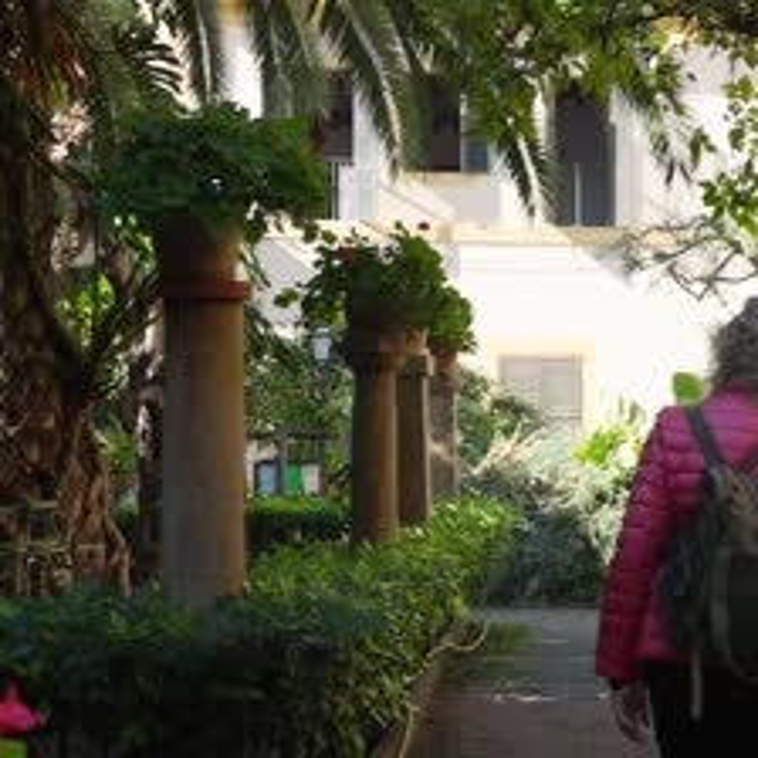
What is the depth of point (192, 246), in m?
5.77
